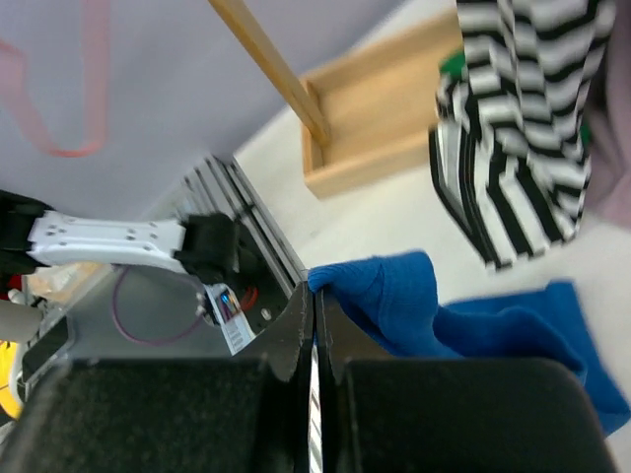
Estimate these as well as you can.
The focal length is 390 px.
Query: Looking at this photo, what's the depth of the spot at pixel 365,99, in cm?
Result: roughly 66.3 cm
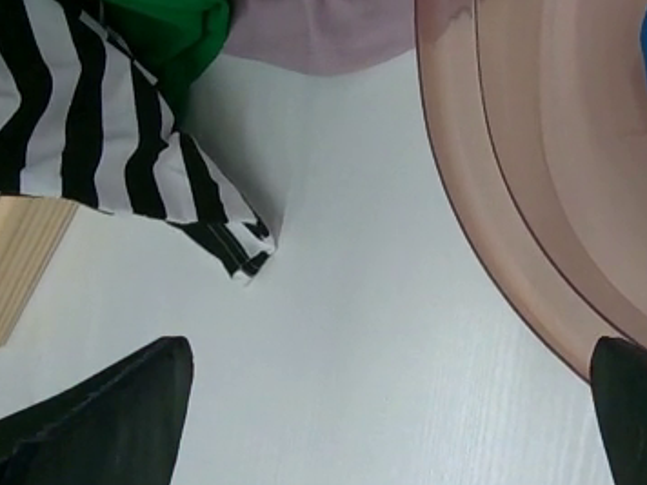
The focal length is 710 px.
Query: Looking at this photo, what's the depth of the spot at pixel 640,342, in cm?
Result: roughly 24.7 cm
